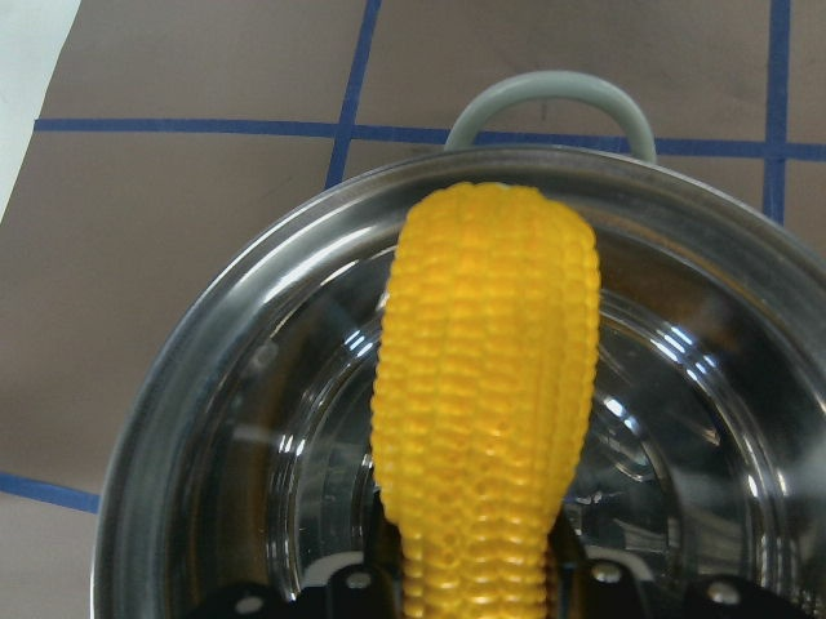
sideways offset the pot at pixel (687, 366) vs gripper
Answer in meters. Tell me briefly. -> Something like 0.082 m right.
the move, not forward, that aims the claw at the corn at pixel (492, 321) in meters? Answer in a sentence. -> 0.005 m right and 0.057 m up should do it.
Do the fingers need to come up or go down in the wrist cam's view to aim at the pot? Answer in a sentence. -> Move the hand up.
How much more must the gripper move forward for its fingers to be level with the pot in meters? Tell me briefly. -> Approx. 0.051 m.
